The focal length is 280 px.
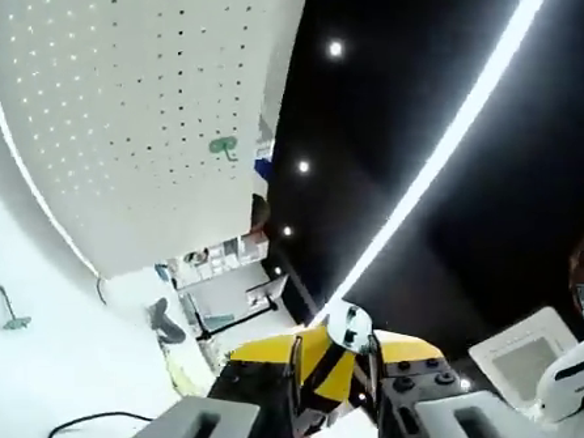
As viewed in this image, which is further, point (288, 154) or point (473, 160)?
point (288, 154)

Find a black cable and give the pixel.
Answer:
[53, 432]

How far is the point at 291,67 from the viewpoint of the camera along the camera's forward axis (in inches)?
124.24

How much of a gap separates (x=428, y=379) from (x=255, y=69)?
1.206ft

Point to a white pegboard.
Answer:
[128, 55]

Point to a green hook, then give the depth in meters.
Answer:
(223, 147), 0.407 meters

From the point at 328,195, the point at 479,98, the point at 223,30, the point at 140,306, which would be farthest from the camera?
the point at 328,195

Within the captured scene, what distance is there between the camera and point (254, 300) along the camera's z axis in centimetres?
225.2

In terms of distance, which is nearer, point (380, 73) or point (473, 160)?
point (473, 160)

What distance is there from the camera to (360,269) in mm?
2921

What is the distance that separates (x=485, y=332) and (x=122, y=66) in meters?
3.12

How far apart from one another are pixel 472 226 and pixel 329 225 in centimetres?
206.8

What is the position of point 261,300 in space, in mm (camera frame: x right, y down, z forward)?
(-279, 704, 2336)

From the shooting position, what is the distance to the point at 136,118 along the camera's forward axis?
29.5 centimetres

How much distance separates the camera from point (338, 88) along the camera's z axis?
108.39 inches

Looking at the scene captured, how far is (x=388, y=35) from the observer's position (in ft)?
6.49

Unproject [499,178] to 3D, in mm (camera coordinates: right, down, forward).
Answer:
(1552, -294, 1643)

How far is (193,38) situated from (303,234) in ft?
14.03

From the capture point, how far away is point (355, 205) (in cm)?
320.0

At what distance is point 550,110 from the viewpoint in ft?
3.63
